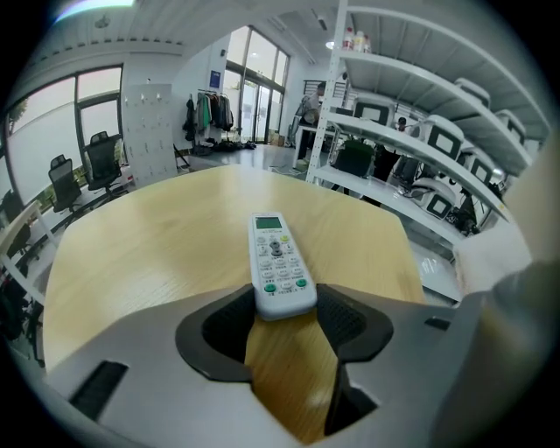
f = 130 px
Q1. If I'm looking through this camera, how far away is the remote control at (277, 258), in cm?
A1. 10.7 cm.

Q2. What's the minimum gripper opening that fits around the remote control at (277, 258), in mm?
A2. 43 mm.

